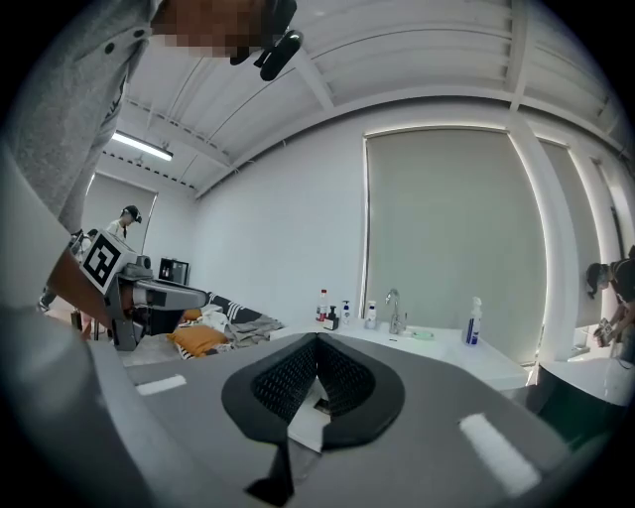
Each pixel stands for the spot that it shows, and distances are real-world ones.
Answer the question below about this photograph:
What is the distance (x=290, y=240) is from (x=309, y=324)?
2.506 feet

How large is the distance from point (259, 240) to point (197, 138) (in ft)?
6.551

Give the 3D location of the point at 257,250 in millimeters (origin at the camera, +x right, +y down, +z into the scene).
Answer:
(-652, -52, 1543)

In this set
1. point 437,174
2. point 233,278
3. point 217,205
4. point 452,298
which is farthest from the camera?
point 217,205

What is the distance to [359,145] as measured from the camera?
116.7 centimetres

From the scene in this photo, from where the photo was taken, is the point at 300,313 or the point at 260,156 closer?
the point at 300,313

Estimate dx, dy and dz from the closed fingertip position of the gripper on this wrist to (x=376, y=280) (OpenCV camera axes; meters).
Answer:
(0.445, 0.135, 0.973)

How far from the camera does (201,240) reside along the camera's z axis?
7.999 ft

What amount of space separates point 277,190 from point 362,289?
4.389 ft

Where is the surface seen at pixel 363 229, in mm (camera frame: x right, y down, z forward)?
(343, -195, 1101)

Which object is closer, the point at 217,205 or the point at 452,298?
the point at 452,298

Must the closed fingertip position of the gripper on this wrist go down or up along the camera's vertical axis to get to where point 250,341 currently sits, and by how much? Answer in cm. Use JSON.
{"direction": "down", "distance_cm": 54.2}

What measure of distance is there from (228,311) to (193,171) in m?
2.935

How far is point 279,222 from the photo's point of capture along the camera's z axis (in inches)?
57.06

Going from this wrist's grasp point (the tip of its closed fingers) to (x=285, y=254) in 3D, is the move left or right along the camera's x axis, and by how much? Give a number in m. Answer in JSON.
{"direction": "left", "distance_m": 0.293}

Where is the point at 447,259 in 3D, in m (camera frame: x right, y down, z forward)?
(0.897, 0.028, 0.849)

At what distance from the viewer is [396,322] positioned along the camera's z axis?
2.428 ft

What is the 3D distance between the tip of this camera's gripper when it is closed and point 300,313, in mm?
1149

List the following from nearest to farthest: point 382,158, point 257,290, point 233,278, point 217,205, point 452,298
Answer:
point 452,298
point 382,158
point 257,290
point 233,278
point 217,205

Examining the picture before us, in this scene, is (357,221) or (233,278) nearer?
(357,221)

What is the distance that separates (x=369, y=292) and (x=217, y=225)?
242.5cm

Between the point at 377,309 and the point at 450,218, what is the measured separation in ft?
2.841

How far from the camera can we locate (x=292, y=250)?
1.312 meters

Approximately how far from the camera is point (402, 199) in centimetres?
106.7

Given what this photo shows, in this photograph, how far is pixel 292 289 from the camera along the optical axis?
4.077 ft

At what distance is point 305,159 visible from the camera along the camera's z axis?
1.451 metres

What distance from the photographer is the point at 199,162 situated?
2098 mm
